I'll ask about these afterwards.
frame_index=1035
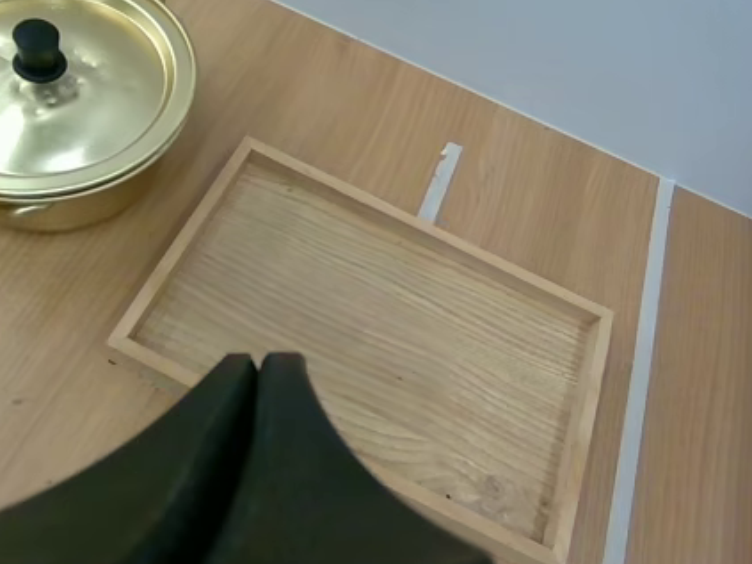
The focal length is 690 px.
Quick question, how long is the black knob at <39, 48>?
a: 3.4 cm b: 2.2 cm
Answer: a
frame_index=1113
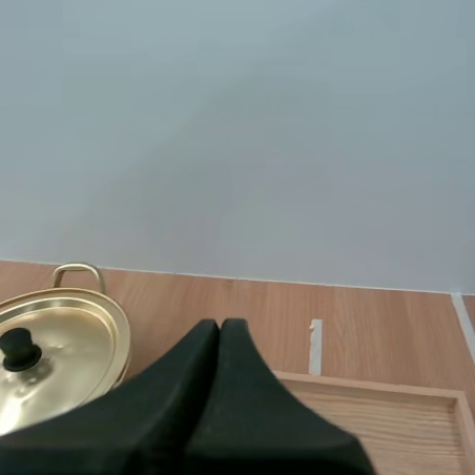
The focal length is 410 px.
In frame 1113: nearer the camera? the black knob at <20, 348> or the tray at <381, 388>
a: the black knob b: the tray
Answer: a
